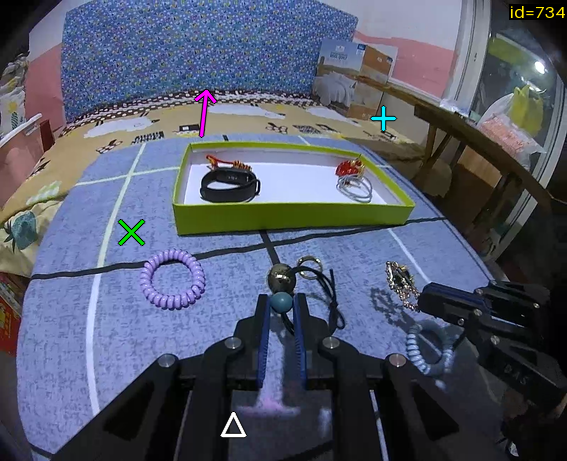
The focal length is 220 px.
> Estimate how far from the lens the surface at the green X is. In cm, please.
Roughly 17.6cm.
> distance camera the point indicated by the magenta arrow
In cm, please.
Roughly 102.7cm.
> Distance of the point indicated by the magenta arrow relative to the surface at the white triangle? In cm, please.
Roughly 145.1cm.
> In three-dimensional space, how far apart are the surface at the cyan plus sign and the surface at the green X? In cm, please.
Roughly 158.3cm.
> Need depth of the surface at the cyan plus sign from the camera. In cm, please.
Roughly 120.2cm.
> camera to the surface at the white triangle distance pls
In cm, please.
Roughly 8.9cm.
